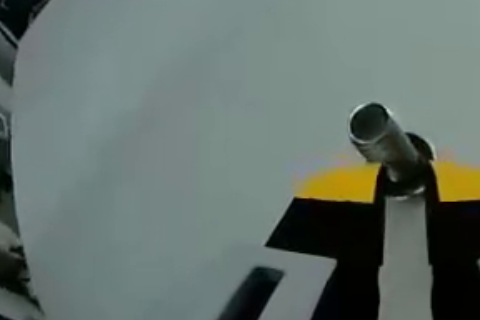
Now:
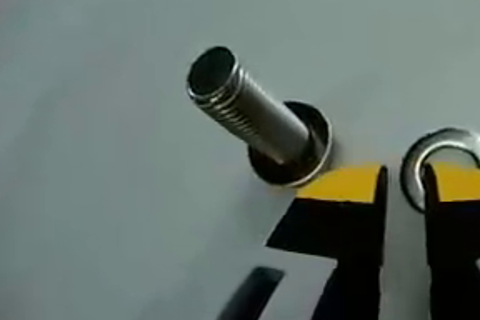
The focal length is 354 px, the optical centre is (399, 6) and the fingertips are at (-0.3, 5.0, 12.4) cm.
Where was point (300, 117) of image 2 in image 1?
[414, 145]
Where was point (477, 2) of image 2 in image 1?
out of view
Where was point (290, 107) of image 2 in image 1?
[409, 138]
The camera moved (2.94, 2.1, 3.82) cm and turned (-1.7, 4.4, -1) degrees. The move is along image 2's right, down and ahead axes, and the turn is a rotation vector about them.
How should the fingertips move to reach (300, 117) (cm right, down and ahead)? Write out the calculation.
Same point in image 1: (414, 145)
Lens distortion: too large to triangulate
Depth ≈ 13.1 cm
Right of the camera ≈ -3.9 cm
Down from the camera ≈ 4.4 cm
From the fingertips = (right, down, depth) - fingertips = (-3.9, 4.4, 13.1) - (-0.3, 5.0, 12.4) = (-3.6, -0.6, 0.7) cm
Between the fingers? maybe
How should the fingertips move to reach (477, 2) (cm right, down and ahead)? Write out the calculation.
Same point in image 1: out of view, so can't triangulate
Depth ≈ 17.4 cm
Right of the camera = (x - centre x) × depth / focal length = (477 - 399) × 17.4 / 354 = 3.8 cm
Down from the camera = (y - centre y) × depth / focal length = (2 - 6) × 17.4 / 354 = -0.2 cm
From the fingertips = (right, down, depth) - fingertips = (3.8, -0.2, 17.4) - (-0.3, 5.0, 12.4) = (4.1, -5.2, 5.0) cm
Between the fingers? no
